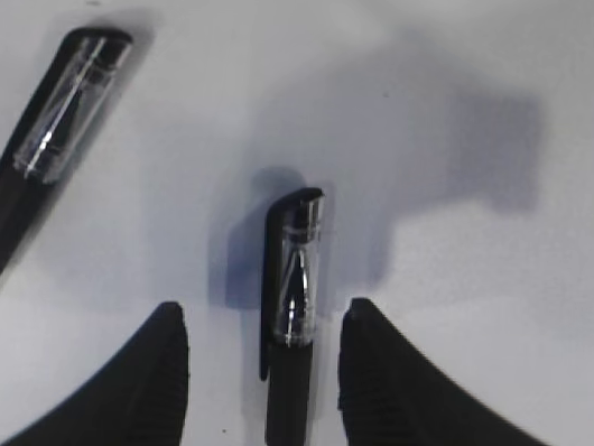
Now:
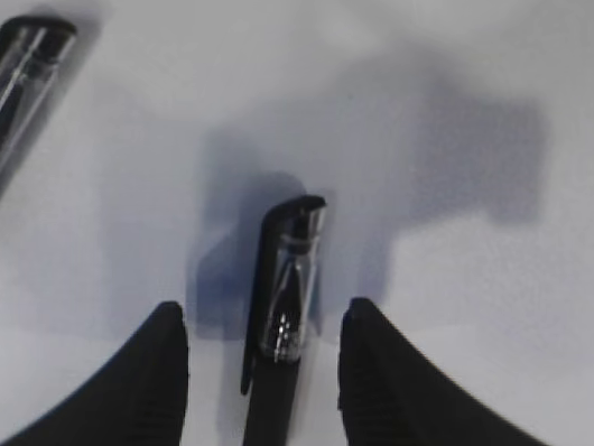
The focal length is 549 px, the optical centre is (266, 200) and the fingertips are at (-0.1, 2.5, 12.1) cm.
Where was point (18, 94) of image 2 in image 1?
[79, 99]
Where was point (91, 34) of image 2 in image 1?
[145, 42]
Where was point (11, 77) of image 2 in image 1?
[74, 84]
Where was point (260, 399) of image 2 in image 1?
[277, 384]
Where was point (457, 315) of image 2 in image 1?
[461, 298]
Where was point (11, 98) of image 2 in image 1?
[74, 102]
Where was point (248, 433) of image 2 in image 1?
[269, 417]
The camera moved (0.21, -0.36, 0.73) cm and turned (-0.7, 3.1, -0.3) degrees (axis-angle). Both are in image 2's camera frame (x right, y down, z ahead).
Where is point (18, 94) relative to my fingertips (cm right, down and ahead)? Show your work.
Match in image 1: (79, 99)
Lens distortion: small
With the camera's turn undone = (79, 99) rotated by (0.7, -3.1, 0.3) degrees = (45, 89)
Parallax in x = 45 - 18 = 27 px
Pixels from centre = 45 - 266 = -221 px
Depth = (focal length * move right - pixels from centre * move ahead) / parallax = (549 * 0.21 - (-221) * 0.73) / 27 = (115.29 - (-161.33)) / 27 = 276.62 / 27 = 10.2 cm
Right of the camera = (x - centre x) * depth / focal length = (18 - 266) * 10.2 / 549 = -4.6 cm
Down from the camera = (y - centre y) * depth / focal length = (94 - 200) * 10.2 / 549 = -2.0 cm
From the fingertips = (right, down, depth) - fingertips = (-4.6, -2.0, 10.2) - (-0.1, 2.5, 12.1) = (-4.5, -4.5, -1.9) cm
Between the fingers? no
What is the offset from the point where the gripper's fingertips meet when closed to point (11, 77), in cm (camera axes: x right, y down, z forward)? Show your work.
Match in image 1: (74, 84)
Lens distortion: small
With the camera's turn undone = (74, 84) rotated by (0.7, -3.1, 0.3) degrees = (40, 73)
Parallax in x = 40 - 11 = 29 px
Pixels from centre = 40 - 266 = -226 px
Depth = (focal length * move right - pixels from centre * move ahead) / parallax = (549 * 0.21 - (-226) * 0.73) / 29 = (115.29 - (-164.98)) / 29 = 280.27 / 29 = 9.7 cm
Right of the camera = (x - centre x) * depth / focal length = (11 - 266) * 9.7 / 549 = -4.5 cm
Down from the camera = (y - centre y) * depth / focal length = (77 - 200) * 9.7 / 549 = -2.2 cm
From the fingertips = (right, down, depth) - fingertips = (-4.5, -2.2, 9.7) - (-0.1, 2.5, 12.1) = (-4.4, -4.7, -2.4) cm
Between the fingers? no
